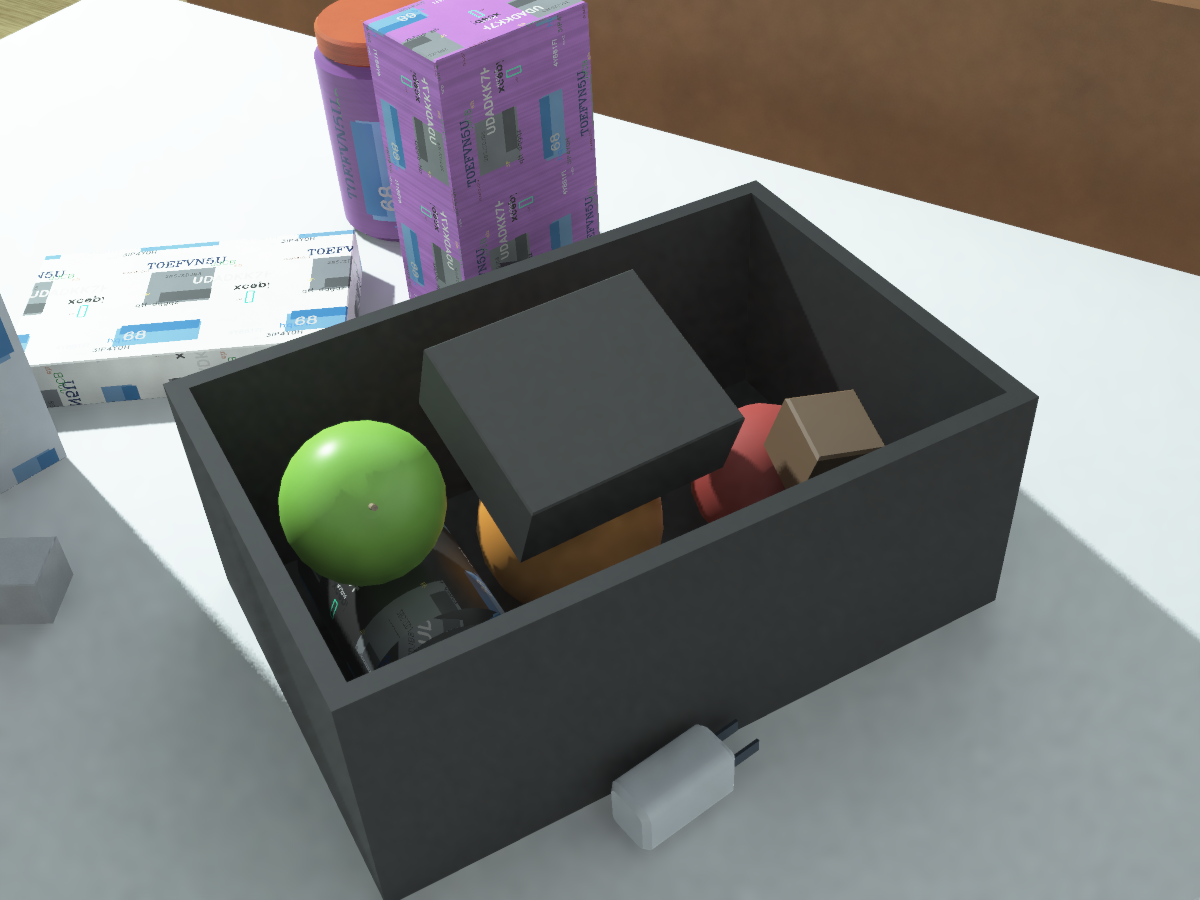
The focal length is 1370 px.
Input: Please determine whether the box at x=485, y=132 is closer to the camera than the plug at x=676, y=784.
Output: Nope
Input: Tell me how far into the scene the block at x=819, y=435 sits, measured from the camera. A rough figure will do.
Output: Around 57 centimeters
Input: Range to the point at x=375, y=239? A rough figure will do.
Output: Around 87 centimeters
Input: The plug at x=676, y=784 from the point at x=313, y=446, distance? A rough figure will do.
Output: Around 19 centimeters
Input: Give me the range from the camera to the point at x=533, y=443. A rough figure will do.
Output: Around 53 centimeters
Input: what's the real distance the block at x=819, y=435 to the box at x=485, y=132
A rough figure will do.
Output: Around 26 centimeters
Input: So how far away from us is the point at x=344, y=770 in this picture? A rough figure will do.
Output: Around 47 centimeters
Input: I'd like the distance from the camera to the point at x=706, y=613. A rough figure will do.
Output: Around 52 centimeters
